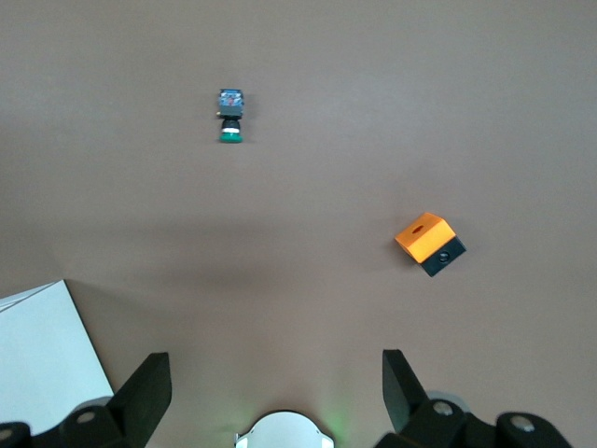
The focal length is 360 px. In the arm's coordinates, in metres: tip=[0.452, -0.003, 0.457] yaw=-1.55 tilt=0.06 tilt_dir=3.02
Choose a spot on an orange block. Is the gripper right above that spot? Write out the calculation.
Orange block: pixel (430, 232)
Going straight down, the gripper lands at: (294, 213)
Error right in the picture ≈ 0.210 m
Error up in the picture ≈ -0.023 m
Picture right, in the arm's axes = (cos(yaw), sin(yaw)) = (cos(-1.55), sin(-1.55)) = (0.021, -1.000)
Picture up, in the arm's axes = (-sin(yaw), cos(yaw)) = (1.000, 0.021)
Move = error right * picture right + error up * picture up = 0.210 * (0.021, -1.000) + (-0.023) * (1.000, 0.021) = (-0.019, -0.210) m
Goal = tip + move = (0.452, -0.003) + (-0.019, -0.210) = (0.433, -0.213) m
Distance to move = sqrt((-0.019)^2 + (-0.210)^2) = 0.211 m
Lined up (within 0.02 m)? 0.211 >= 0.02, so no
